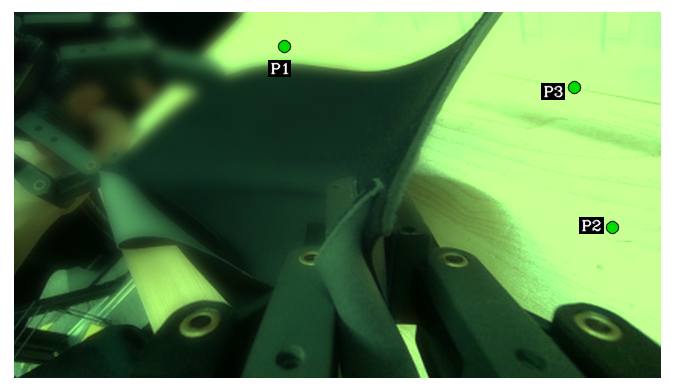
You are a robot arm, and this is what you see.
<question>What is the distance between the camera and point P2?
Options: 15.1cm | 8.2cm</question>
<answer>15.1cm</answer>
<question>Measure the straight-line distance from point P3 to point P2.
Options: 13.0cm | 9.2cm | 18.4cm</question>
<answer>9.2cm</answer>
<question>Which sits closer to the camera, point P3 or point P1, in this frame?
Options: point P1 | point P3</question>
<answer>point P3</answer>
